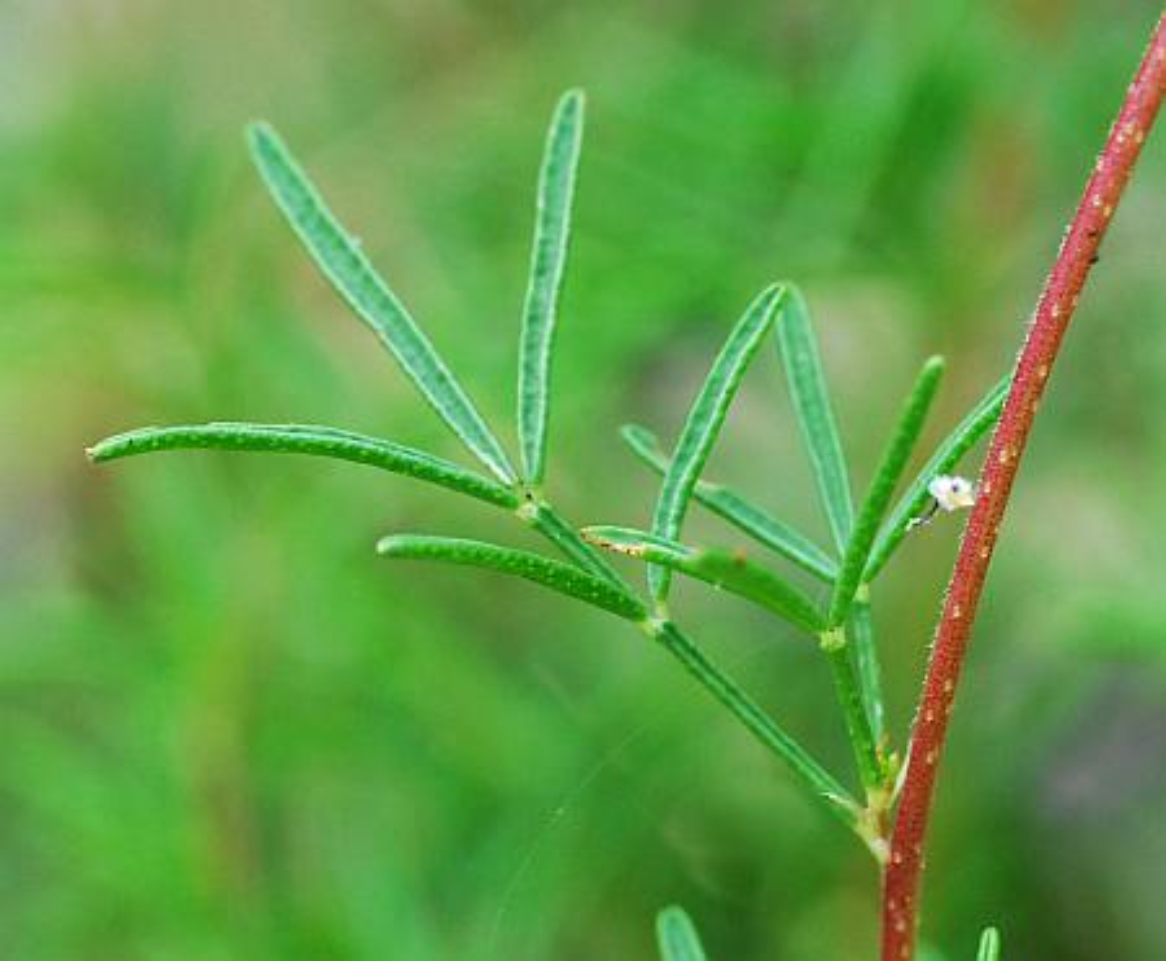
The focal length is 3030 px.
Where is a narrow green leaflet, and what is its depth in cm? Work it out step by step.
Position in the image: (307, 444)
Edges: (89, 449), (514, 496)
Span in pixels = √((514 - 89)² + (496 - 449)²) = 428 px
Real span ≈ 1.2 cm
Depth = focal length × real span / span in pixels = 3030 × 1.2 / 428 = 8.5 cm
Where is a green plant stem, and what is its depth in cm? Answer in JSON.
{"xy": [757, 723], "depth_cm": 9.0}
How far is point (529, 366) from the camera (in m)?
0.097
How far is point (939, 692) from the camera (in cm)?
8.4
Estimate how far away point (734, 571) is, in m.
0.082
